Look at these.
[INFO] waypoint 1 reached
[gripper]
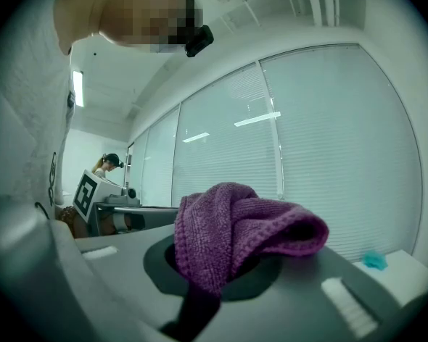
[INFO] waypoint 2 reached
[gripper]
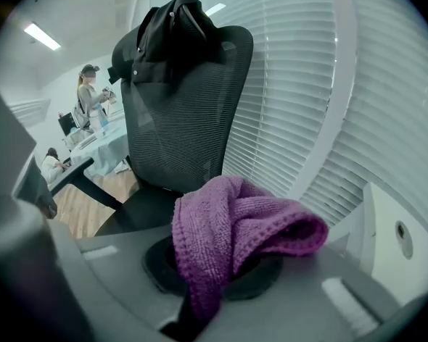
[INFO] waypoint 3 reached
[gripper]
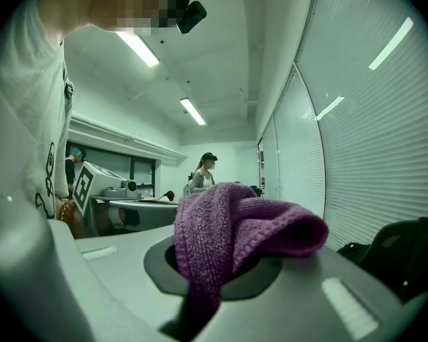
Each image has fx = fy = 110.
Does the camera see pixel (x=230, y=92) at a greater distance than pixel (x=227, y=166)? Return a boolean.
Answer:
false
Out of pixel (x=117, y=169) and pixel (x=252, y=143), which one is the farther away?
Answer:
My answer is pixel (x=252, y=143).
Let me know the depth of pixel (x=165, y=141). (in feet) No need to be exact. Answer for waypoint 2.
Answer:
Looks like 1 foot.
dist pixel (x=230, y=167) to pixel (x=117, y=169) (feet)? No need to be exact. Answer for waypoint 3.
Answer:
Close to 11 feet.
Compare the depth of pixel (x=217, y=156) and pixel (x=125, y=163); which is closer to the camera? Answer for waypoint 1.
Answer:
Pixel (x=217, y=156), by the look of it.
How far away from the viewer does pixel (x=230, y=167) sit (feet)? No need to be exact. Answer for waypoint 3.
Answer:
About 12 feet.
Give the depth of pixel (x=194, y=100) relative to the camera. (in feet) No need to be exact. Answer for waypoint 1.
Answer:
Around 4 feet.
